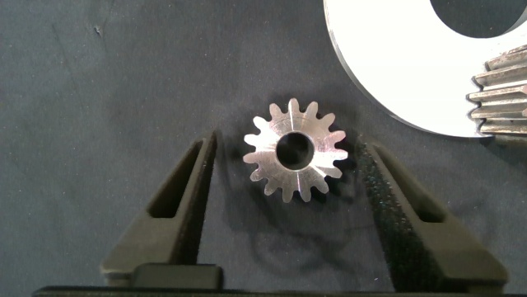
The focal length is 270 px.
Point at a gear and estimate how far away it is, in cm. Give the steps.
Pixel: (295, 168)
Edge pixels: (295, 99), (295, 190)
Size in the image = 190 - 99 = 91 px
True size ≈ 4.0 cm
Depth = focal length × true size / size in the image = 270 × 4.0 / 91 = 11.9 cm
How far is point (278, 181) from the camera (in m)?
0.12
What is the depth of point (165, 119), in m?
0.13
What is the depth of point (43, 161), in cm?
13.6
